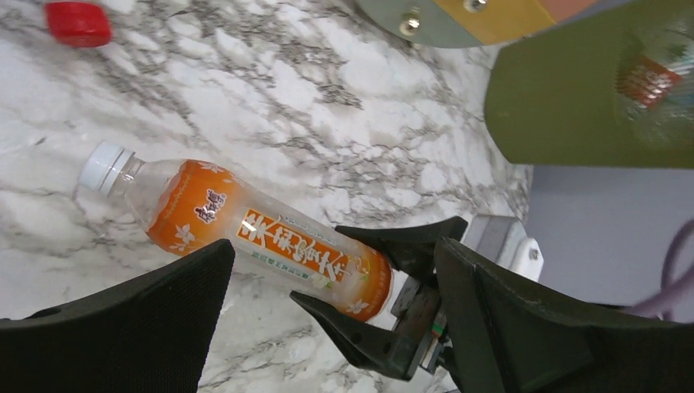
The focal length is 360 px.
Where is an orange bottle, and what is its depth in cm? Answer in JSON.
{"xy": [196, 206], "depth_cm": 20.4}
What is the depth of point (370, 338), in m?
0.23
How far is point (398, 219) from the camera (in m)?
0.48
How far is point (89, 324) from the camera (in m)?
0.07
